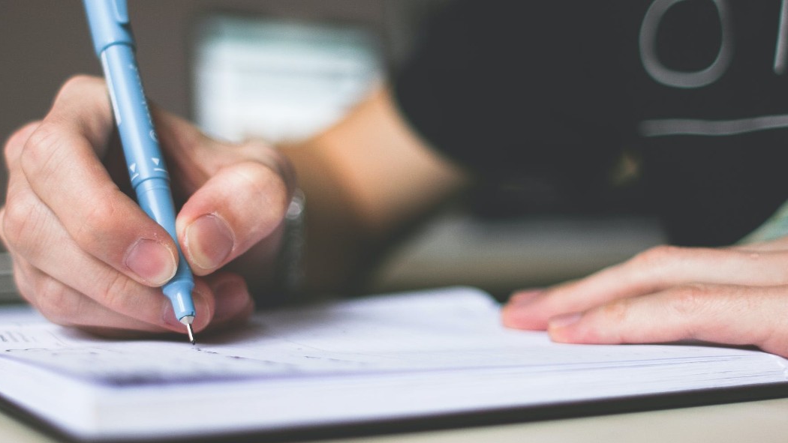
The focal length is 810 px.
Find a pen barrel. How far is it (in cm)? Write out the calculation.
Position in the image: (143, 152)
Endpoints: (113, 44), (192, 314)
Apparent span = sqrt((192 - 113)**2 + (314 - 44)**2) = 281 px
Real span ~ 8.8 cm
Depth = focal length * real span / apparent span = 810 * 8.8 / 281 = 25.4 cm
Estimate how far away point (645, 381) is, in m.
0.207
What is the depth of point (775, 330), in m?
0.235
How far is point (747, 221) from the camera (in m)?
0.354
